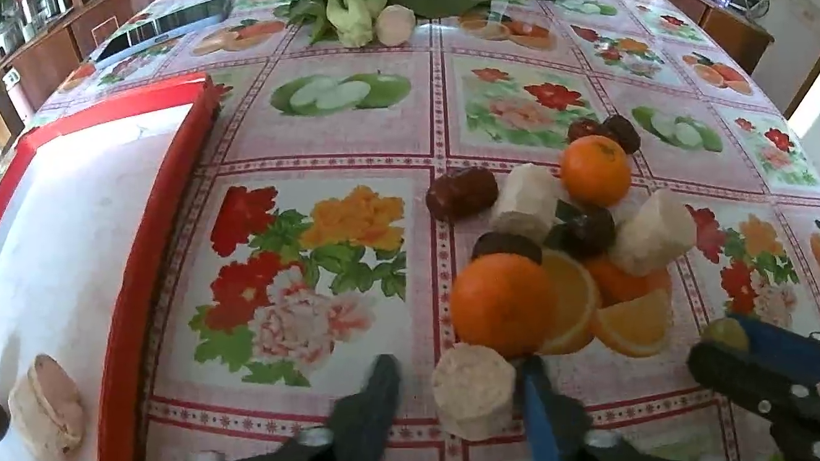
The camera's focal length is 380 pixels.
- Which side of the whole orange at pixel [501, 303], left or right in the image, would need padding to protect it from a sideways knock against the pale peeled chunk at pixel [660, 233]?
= right
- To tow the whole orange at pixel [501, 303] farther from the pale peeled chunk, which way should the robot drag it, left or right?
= left
